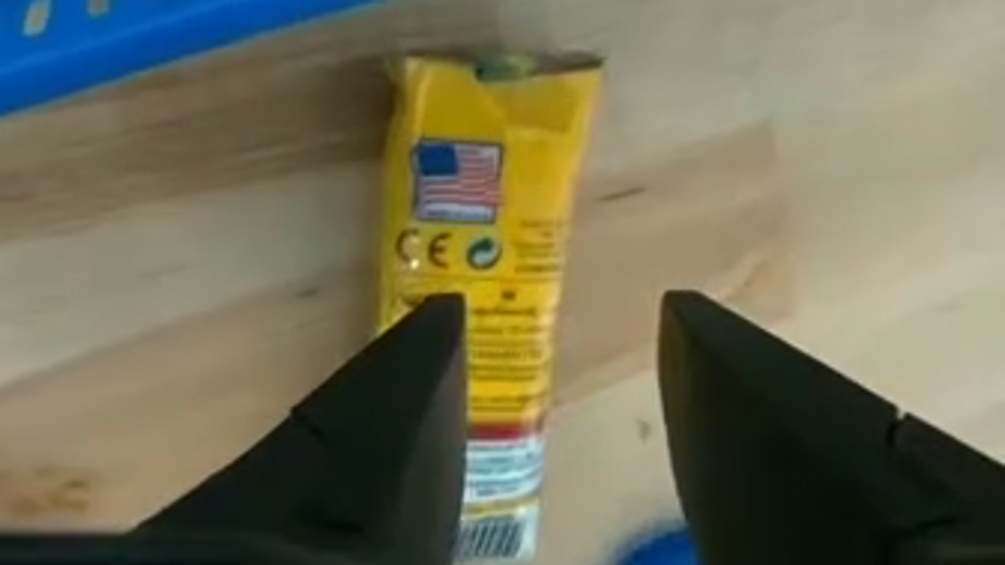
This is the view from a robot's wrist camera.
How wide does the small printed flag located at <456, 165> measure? Something like 1.2cm.
